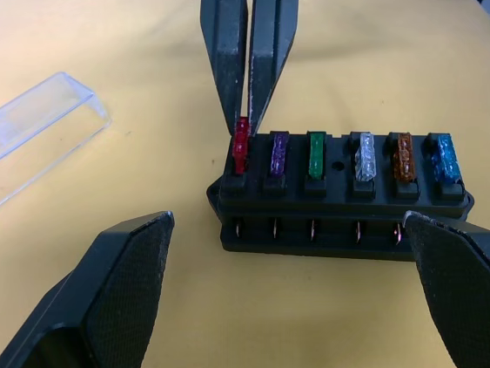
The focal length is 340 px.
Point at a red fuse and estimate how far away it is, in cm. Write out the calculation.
Pixel: (240, 148)
Edges: (237, 174), (244, 116)
Size in the image = √((244 − 237)² + (174 − 116)²) = 58 px
Physical size ≈ 2.3 cm
Distance = focal length × physical size ÷ size in the image = 340 × 2.3 ÷ 58 = 13.5 cm
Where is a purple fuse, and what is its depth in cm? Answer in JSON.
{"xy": [280, 137], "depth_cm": 13.3}
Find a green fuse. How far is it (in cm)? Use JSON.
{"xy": [315, 137], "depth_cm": 13.2}
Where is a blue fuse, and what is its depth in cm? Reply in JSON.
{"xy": [445, 160], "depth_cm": 12.0}
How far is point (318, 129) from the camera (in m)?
0.178
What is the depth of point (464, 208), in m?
0.116
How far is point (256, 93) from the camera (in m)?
0.126
